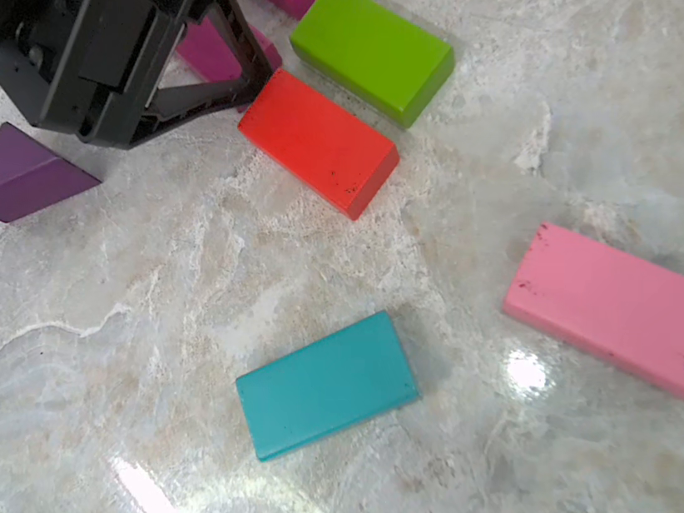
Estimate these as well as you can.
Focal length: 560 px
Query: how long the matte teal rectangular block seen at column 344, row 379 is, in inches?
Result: about 2.4 inches
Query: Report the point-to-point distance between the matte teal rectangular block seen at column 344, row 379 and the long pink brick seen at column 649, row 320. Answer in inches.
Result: about 3.7 inches
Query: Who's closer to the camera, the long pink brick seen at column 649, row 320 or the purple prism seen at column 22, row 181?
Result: the long pink brick
